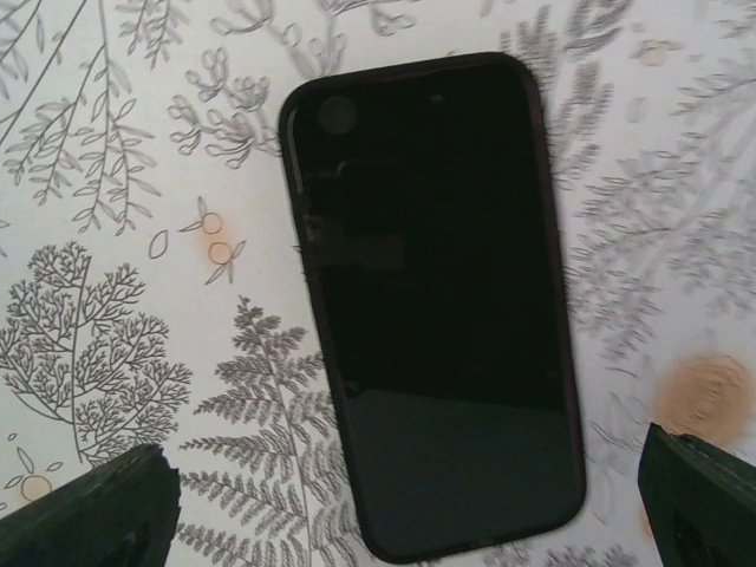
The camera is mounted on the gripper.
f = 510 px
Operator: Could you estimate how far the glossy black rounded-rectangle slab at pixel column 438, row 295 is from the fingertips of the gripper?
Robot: about 72 millimetres
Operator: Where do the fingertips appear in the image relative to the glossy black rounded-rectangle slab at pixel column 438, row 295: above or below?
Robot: below
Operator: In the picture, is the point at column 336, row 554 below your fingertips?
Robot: yes
